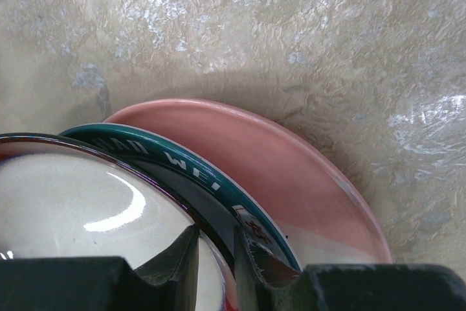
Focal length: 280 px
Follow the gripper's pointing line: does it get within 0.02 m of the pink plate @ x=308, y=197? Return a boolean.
false
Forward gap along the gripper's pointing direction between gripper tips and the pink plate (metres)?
around 0.018 m
